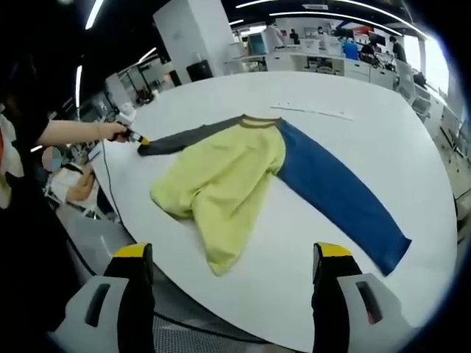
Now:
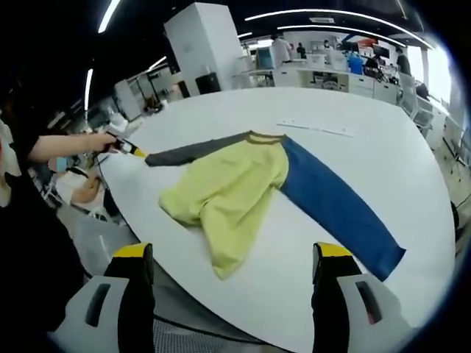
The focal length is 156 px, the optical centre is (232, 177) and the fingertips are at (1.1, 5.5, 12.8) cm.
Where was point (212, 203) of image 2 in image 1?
[204, 193]
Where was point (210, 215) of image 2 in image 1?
[203, 205]
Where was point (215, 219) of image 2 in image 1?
[208, 210]
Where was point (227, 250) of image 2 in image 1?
[221, 244]
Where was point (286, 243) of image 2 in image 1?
[285, 233]
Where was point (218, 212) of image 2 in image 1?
[211, 203]
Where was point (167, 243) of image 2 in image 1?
[160, 238]
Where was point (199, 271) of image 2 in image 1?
[194, 268]
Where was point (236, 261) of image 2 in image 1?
[232, 255]
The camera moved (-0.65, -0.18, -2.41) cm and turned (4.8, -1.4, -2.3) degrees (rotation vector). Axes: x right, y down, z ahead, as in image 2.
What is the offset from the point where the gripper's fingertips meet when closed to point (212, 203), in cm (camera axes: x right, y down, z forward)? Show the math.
Match in image 1: (204, 193)
Lens distortion: small
With the camera's turn undone = (204, 193) rotated by (-4.8, 1.4, 2.3) degrees = (207, 205)
Disparity in x = 207 - 212 = -5 px, too small to triangulate
Depth: about 31.0 cm
Right of the camera = (x - centre x) * depth / focal length = (212 - 232) * 31.0 / 156 = -4.0 cm
Down from the camera = (y - centre y) * depth / focal length = (203 - 177) * 31.0 / 156 = 5.2 cm
From the fingertips = (right, down, depth) - fingertips = (-4.0, 5.2, 31.0) - (1.1, 5.5, 12.8) = (-5.1, -0.3, 18.2) cm
Between the fingers? no
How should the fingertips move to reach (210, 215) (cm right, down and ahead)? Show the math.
Match in image 1: (203, 205)
Lens distortion: small
With the camera's turn undone = (203, 205) rotated by (-4.8, 1.4, 2.3) degrees = (205, 217)
Disparity in x = 205 - 210 = -5 px, too small to triangulate
Depth: about 28.9 cm
Right of the camera: about -4.2 cm
Down from the camera: about 7.2 cm
From the fingertips = (right, down, depth) - fingertips = (-4.2, 7.2, 28.9) - (1.1, 5.5, 12.8) = (-5.3, 1.7, 16.1) cm
Between the fingers? no
